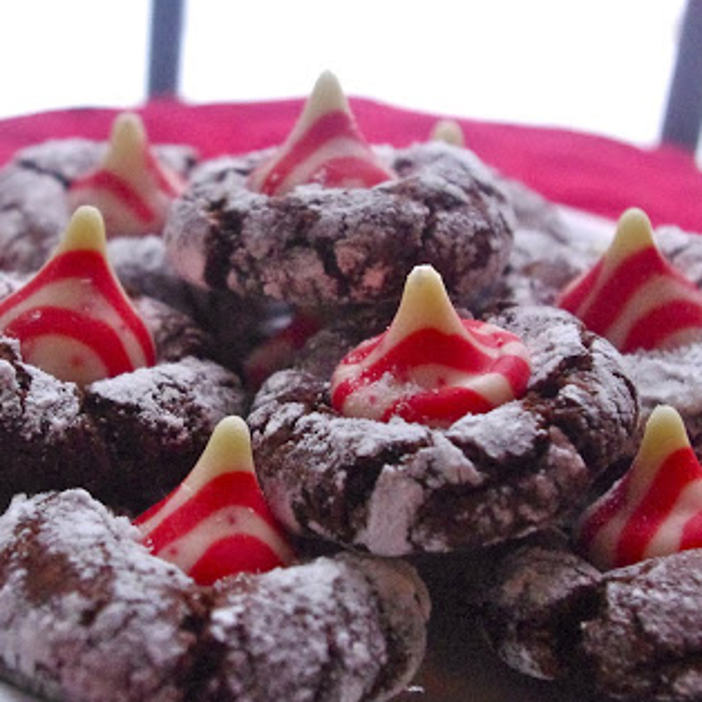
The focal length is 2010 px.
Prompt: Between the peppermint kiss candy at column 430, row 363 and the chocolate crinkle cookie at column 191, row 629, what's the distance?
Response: 0.050 m.

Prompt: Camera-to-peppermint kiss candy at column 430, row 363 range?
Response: 0.251 m.

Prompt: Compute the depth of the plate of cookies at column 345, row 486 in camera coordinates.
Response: 0.237 m.

